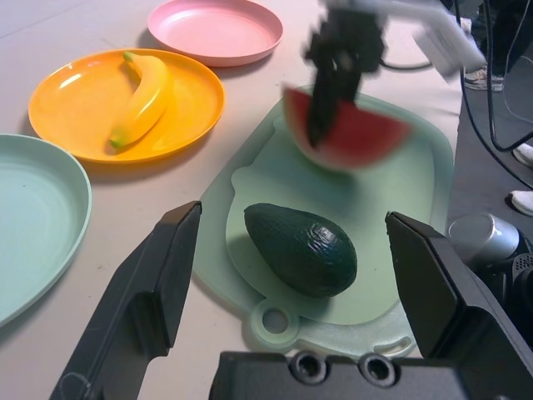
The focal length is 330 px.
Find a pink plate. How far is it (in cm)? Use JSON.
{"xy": [219, 32], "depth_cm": 49.5}
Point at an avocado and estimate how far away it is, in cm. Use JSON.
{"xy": [306, 249], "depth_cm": 22.1}
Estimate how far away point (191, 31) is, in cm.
49.2
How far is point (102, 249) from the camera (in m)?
0.273
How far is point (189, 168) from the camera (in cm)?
33.4
